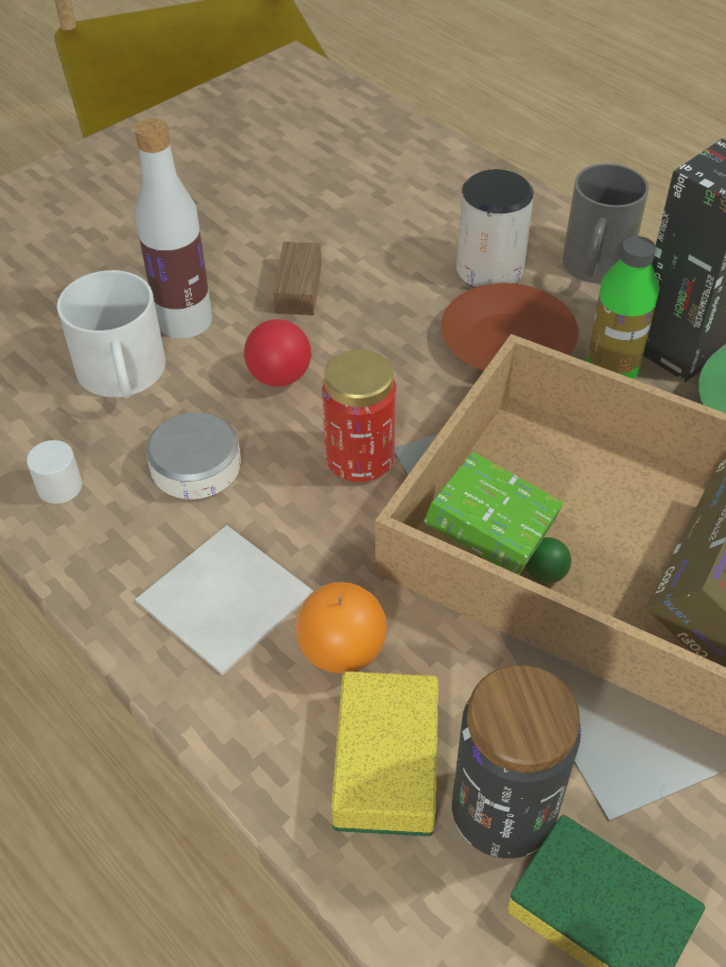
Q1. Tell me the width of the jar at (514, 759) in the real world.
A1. 7.6 centimeters

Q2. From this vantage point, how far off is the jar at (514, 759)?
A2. 70.0 centimeters

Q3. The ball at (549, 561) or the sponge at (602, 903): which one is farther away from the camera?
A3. The ball

